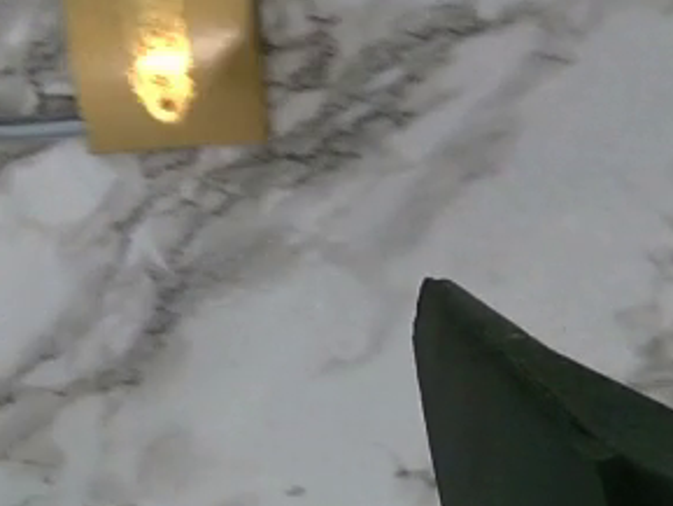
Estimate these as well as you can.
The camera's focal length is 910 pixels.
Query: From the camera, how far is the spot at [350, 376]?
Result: around 27.0 cm
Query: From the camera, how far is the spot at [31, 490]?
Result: around 29.1 cm
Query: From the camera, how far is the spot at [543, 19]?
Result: around 23.5 cm
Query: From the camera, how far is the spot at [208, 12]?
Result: around 22.4 cm
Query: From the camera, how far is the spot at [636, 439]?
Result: around 8.8 cm
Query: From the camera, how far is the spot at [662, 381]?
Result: around 26.2 cm
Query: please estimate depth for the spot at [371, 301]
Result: around 26.2 cm
